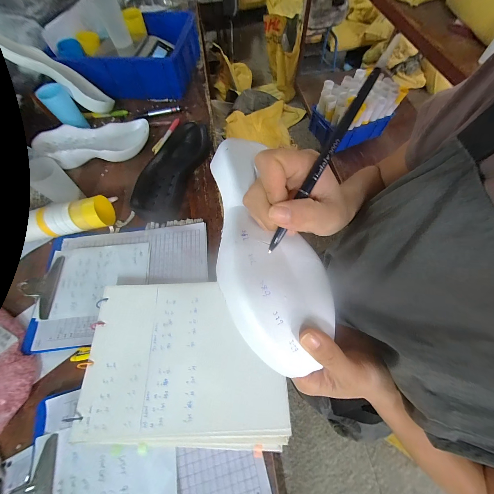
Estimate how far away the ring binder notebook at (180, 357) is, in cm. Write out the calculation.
Opposite edges: (77, 402), (289, 402)
Physical size ≈ 32.2 cm
Size in the image = 289 − 77 = 212 px
Focal length ≈ 210 px
Distance from the camera = focal length × physical size ÷ size in the image = 210 × 32.2 ÷ 212 = 31.9 cm
